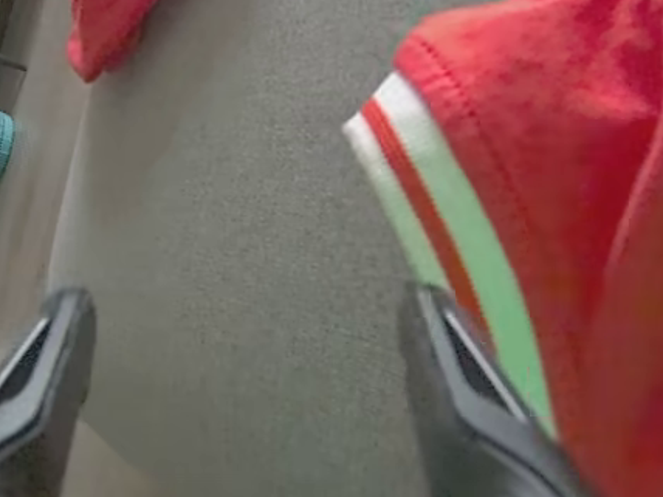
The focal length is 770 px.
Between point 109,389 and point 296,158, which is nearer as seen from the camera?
point 296,158

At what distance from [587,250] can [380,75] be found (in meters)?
0.095

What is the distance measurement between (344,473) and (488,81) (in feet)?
0.378

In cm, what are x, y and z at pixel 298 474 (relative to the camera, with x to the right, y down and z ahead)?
(-0.9, 6.3, 22.3)

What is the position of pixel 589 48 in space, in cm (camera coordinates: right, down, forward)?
(4.5, -3.5, 13.7)

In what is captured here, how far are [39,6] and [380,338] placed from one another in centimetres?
186.3

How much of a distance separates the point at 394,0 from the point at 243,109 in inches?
2.90

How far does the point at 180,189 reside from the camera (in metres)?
0.292

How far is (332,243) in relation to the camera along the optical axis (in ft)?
0.717

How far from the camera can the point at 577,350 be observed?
0.460ft

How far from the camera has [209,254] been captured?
26.8cm

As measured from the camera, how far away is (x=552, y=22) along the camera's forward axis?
13.9 cm

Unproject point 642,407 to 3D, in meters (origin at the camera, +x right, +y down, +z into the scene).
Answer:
(0.050, 0.026, 0.135)

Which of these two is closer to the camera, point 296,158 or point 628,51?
point 628,51

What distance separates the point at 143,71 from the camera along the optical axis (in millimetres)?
343

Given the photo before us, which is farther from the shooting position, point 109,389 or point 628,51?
point 109,389

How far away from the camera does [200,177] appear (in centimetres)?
28.1

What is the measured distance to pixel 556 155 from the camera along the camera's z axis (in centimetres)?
13.5

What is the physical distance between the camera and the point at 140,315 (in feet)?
1.009

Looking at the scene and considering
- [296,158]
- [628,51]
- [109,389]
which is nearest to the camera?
[628,51]

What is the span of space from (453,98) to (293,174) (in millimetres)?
105

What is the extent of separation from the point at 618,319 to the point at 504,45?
1.98 inches

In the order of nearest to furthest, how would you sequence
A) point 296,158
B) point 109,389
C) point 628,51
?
1. point 628,51
2. point 296,158
3. point 109,389
